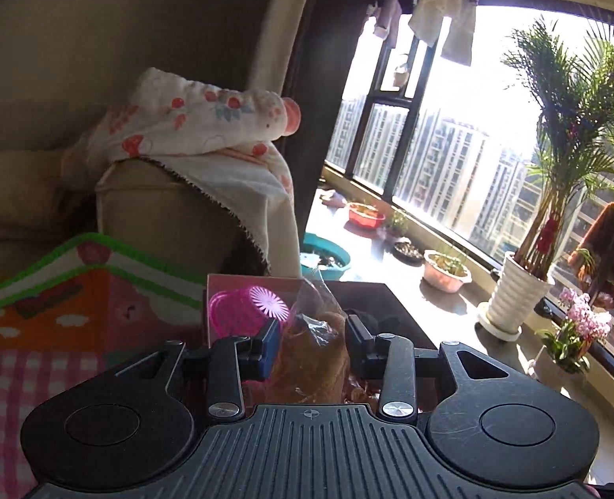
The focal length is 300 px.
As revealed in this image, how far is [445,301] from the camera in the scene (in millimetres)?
1595

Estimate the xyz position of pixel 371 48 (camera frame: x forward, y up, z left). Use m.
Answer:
(2.668, 2.222, -0.712)

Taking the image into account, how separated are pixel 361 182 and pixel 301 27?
99.11 inches

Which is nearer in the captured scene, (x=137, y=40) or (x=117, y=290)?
(x=117, y=290)

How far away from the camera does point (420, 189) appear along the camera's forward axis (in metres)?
2.44

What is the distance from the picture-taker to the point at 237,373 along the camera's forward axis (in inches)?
3.04

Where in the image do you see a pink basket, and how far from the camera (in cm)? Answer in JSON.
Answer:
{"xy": [246, 312], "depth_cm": 22.2}

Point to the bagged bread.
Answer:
[309,359]

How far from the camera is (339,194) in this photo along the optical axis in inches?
119.95

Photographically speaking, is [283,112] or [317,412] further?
[283,112]

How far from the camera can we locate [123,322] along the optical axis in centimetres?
25.2

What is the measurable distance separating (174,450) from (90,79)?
1093 mm

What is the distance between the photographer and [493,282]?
1681 mm

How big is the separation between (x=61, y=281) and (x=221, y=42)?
0.86 m

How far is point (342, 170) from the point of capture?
3318 millimetres

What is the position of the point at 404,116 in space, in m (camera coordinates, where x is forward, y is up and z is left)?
(2.455, 1.238, -0.908)

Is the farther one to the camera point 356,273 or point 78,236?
point 356,273

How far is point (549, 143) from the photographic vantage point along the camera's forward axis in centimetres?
115.0

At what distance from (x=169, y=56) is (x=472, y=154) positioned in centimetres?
213.7
